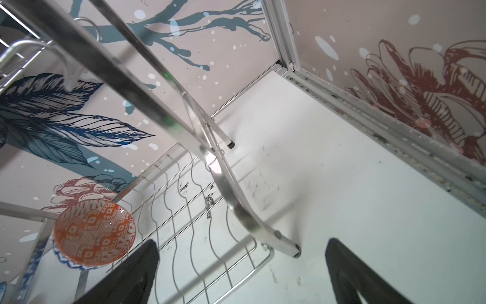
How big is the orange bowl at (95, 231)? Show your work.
Physical size ≈ 10.7 cm
Edge pixels: (93, 199), (96, 265)
Apparent size = √((96 − 93)² + (265 − 199)²) = 66 px
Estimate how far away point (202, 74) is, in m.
0.449
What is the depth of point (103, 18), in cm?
32.5
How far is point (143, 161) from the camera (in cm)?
52.8
